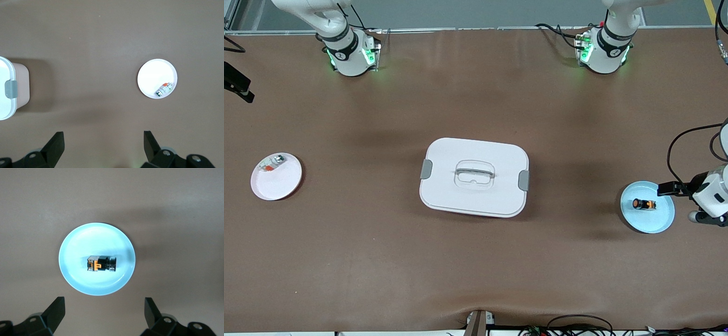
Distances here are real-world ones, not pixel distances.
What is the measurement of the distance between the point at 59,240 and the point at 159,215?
25.2 centimetres

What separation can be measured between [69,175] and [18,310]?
385 mm

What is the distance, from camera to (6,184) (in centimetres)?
29.6

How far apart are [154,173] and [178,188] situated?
2.68 inches

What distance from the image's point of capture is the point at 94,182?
11.86 inches

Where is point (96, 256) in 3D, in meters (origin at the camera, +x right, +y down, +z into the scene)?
(-0.040, 0.009, 0.329)

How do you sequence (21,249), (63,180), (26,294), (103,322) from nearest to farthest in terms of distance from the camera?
(63,180) → (21,249) → (26,294) → (103,322)

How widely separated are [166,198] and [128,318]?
0.34 m

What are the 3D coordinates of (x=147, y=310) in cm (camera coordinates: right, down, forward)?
(3.5, 5.7, 13.7)

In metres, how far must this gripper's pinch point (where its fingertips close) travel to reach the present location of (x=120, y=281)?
0.19

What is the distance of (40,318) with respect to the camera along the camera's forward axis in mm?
108

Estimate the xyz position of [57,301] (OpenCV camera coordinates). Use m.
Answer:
(-0.056, 0.048, 0.136)

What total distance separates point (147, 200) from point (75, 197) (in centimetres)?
16.6

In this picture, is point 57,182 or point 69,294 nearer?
point 57,182

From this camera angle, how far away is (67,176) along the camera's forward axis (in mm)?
296

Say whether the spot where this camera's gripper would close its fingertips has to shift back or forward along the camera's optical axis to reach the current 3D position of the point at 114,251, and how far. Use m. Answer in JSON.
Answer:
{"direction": "forward", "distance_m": 0.175}

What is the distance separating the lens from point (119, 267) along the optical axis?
35.0 cm

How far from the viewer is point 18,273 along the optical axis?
350mm

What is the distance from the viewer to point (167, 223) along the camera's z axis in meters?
0.33

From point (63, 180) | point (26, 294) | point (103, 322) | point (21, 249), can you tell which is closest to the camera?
point (63, 180)

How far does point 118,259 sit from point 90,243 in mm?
80

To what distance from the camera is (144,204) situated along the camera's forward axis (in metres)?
0.32

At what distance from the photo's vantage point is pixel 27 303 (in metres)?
0.38

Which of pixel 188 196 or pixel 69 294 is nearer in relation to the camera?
pixel 188 196

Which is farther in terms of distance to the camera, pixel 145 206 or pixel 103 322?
pixel 103 322

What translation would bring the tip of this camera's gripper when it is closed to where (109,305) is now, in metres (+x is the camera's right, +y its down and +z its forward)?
(0.002, 0.084, 0.221)

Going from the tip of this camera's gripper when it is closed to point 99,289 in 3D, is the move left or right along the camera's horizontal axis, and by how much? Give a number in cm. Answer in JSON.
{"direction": "left", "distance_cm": 2.7}
